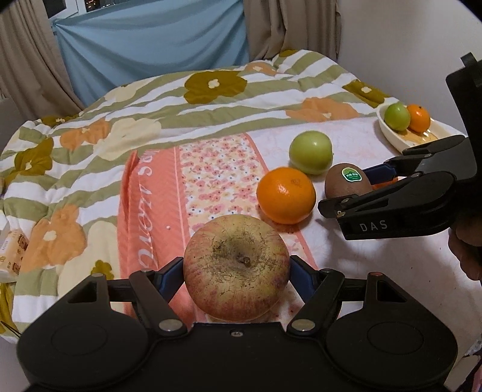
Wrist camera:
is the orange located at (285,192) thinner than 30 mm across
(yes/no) No
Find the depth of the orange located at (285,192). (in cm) Depth: 20 cm.
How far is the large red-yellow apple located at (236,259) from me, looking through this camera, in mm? Approximately 126 mm.
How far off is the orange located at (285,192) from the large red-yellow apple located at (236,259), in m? Around 0.10 m, point to point.
